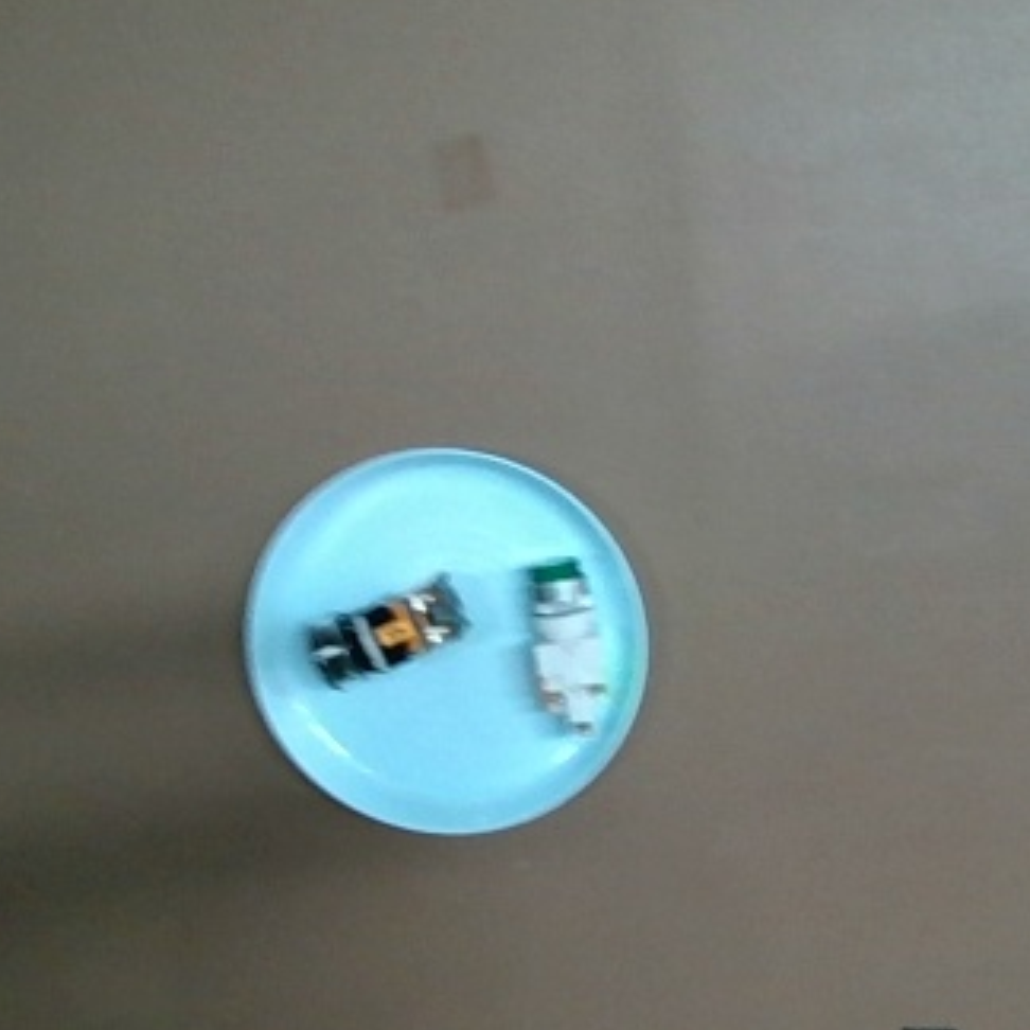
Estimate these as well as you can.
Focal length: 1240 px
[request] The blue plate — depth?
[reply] 0.601m.
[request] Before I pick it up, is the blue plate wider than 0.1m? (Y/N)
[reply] Y.
